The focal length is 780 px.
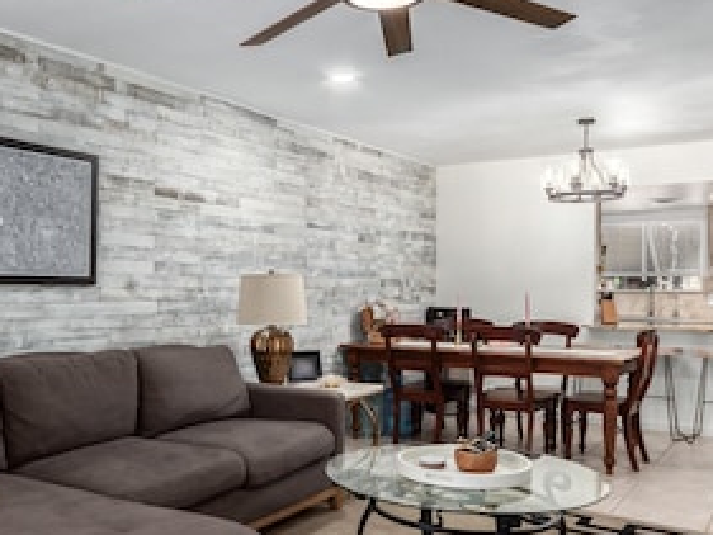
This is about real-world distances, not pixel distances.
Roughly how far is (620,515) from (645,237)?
3865mm

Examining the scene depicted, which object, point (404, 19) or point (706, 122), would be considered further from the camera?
point (706, 122)

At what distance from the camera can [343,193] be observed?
6062 mm

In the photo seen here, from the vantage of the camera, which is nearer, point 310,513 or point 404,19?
point 404,19

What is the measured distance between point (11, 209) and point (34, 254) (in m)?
0.24

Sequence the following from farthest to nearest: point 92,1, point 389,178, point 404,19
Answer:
1. point 389,178
2. point 92,1
3. point 404,19

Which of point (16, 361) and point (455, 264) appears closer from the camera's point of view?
point (16, 361)

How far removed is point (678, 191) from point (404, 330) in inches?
112

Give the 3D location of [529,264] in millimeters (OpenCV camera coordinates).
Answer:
(1491, -19, 7195)

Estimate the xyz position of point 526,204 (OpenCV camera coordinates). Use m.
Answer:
(1.47, -0.56, 7.19)

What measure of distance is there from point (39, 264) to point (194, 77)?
143 cm

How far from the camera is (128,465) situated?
296cm

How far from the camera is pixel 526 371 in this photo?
5.28 metres

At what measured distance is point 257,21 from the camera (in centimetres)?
343

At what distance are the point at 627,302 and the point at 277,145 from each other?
381 cm

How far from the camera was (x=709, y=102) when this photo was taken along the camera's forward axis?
5.13 metres

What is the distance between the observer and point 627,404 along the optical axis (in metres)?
5.24

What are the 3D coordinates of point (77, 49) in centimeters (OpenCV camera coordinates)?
(-138, -108, 371)

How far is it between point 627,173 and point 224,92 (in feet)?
10.7

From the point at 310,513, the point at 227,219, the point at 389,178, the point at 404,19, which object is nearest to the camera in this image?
the point at 404,19

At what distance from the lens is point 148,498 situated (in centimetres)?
273

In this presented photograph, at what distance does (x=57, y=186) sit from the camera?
359 cm

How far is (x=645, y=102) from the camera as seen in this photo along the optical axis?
201 inches
